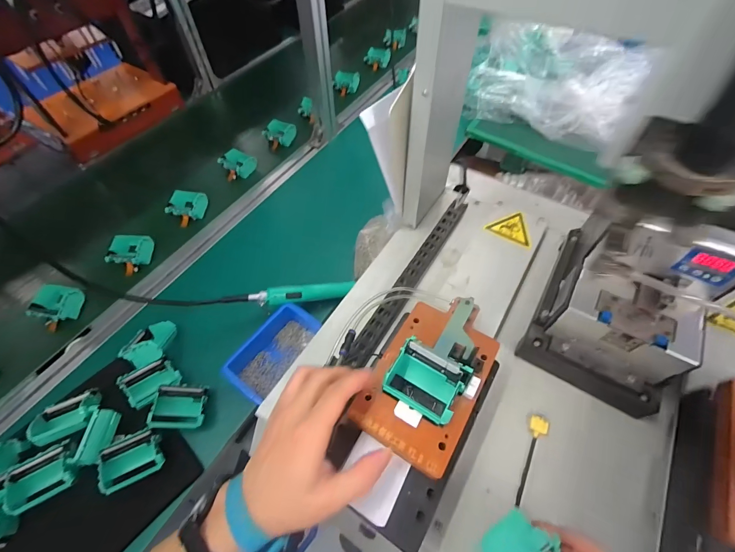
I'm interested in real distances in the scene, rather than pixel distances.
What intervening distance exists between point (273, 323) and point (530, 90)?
34.75 inches

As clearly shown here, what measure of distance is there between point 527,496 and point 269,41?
5.048 ft

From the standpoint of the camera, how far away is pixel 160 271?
2.217 feet

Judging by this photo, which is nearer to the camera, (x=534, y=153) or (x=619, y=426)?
(x=619, y=426)

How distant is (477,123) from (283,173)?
534mm

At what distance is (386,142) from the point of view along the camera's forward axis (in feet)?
1.435

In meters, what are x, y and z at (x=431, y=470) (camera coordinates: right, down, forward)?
(0.056, 0.169, 0.291)

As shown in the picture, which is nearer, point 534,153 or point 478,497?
point 478,497

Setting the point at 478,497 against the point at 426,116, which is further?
the point at 426,116

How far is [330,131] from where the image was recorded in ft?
2.926

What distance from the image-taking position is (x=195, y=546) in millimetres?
263

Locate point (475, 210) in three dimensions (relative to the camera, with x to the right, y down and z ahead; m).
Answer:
(0.190, -0.115, 0.587)

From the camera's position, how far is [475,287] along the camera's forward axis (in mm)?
476

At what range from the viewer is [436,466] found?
0.958 feet

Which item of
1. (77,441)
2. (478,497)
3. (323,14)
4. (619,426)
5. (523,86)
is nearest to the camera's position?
(478,497)

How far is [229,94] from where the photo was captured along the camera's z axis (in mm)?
1093

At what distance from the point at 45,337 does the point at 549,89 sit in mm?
1278

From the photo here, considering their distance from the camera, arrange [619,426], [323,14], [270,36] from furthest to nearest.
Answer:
[270,36] > [323,14] > [619,426]

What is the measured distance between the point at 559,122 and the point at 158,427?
3.517 ft

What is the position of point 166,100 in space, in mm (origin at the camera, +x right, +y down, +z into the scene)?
(-569, -495, 948)

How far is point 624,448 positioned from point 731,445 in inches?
3.94

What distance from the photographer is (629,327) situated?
34.2cm

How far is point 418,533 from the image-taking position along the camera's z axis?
28.6 cm
